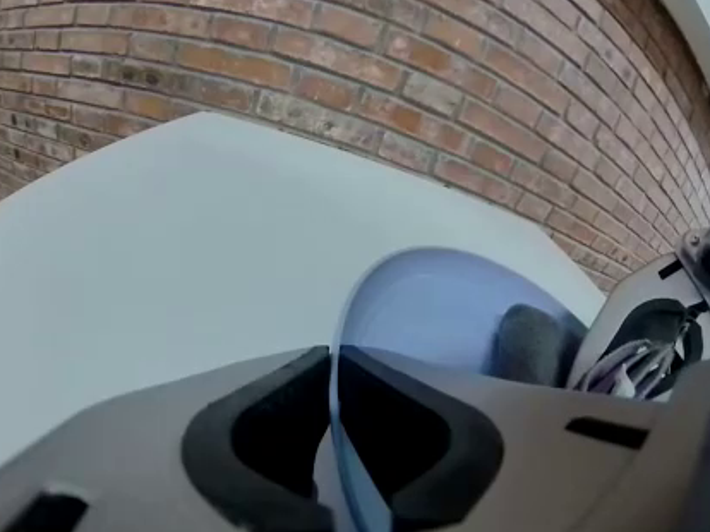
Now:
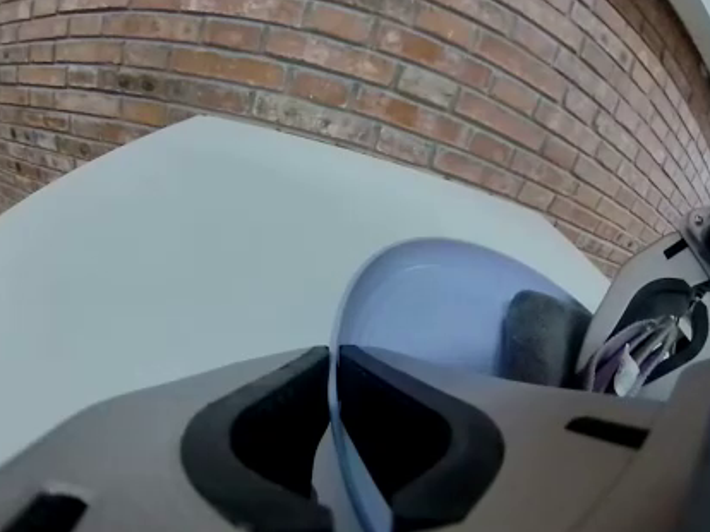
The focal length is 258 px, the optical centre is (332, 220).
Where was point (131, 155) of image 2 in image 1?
[131, 149]
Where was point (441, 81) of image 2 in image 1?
[446, 90]
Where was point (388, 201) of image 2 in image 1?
[389, 207]
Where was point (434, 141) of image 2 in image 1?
[436, 149]
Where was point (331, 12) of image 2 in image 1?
[340, 15]
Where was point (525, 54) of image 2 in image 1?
[531, 66]
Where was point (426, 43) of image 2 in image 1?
[433, 51]
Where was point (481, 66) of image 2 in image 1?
[486, 76]
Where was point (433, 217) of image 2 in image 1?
[432, 225]
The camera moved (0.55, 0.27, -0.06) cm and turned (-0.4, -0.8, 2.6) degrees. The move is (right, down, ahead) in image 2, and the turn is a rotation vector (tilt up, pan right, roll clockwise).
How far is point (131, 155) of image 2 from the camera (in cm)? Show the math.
In image 1: (131, 149)
Lens distortion: too large to triangulate
Depth ≈ 26.1 cm
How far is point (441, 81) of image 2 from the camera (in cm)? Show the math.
In image 1: (446, 90)
Lens distortion: too large to triangulate
Depth ≈ 42.8 cm
